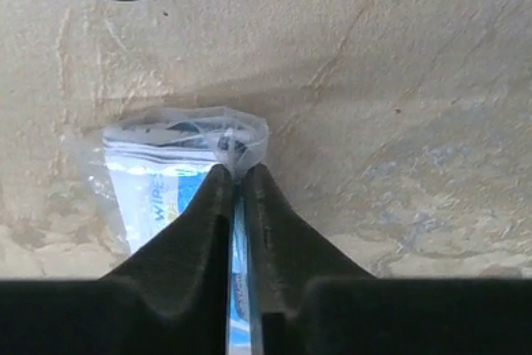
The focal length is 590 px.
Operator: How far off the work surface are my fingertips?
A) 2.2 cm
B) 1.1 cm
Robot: A)
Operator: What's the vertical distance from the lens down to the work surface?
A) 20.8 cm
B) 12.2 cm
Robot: B)
